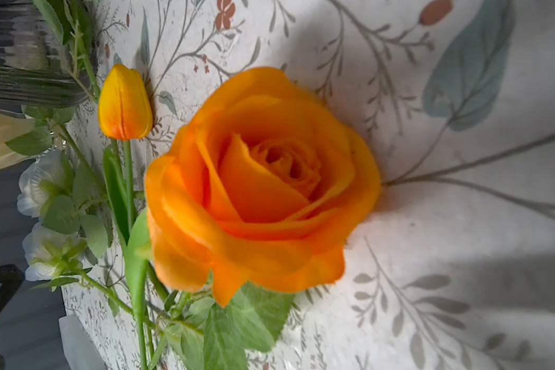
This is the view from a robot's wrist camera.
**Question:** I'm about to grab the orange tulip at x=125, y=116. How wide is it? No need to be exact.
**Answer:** 0.03m

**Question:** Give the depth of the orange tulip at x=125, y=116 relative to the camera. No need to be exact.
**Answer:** 0.22m

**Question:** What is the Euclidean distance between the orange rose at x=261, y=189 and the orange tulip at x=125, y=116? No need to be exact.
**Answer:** 0.15m

